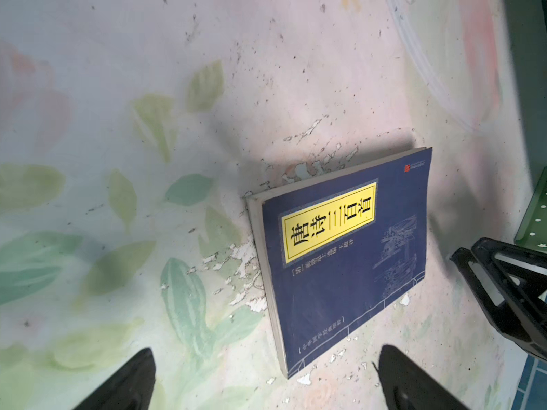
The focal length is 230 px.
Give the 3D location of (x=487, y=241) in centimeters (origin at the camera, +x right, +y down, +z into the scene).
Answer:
(18.9, 3.1, 20.6)

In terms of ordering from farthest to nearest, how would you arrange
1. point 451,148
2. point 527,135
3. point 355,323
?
point 527,135
point 451,148
point 355,323

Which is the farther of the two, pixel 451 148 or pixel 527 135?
pixel 527 135

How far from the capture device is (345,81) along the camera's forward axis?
182 millimetres

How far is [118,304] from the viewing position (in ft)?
0.371

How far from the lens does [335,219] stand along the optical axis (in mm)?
159

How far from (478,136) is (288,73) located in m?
0.298

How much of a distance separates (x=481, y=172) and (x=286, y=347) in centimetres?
35.1

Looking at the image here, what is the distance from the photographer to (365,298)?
0.643 ft

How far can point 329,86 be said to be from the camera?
6.85 inches

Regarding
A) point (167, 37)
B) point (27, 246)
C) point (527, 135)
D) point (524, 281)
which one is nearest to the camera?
point (27, 246)

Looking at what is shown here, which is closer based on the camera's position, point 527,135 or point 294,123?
point 294,123

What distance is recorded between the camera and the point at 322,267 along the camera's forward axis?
0.160 meters

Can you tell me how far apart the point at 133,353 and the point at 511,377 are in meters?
0.819

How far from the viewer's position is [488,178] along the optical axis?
33.9 cm

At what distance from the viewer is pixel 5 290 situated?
91mm

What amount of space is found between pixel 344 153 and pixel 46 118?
0.177m

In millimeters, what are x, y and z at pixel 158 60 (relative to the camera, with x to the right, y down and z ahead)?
(-57, -66, 116)

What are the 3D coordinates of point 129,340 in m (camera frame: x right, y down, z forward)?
(-0.077, 0.068, 0.116)

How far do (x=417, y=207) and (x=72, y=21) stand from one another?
10.12 inches

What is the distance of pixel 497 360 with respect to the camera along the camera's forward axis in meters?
0.455

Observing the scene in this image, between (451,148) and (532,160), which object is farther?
(532,160)

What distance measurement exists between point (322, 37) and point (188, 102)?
10.6 centimetres
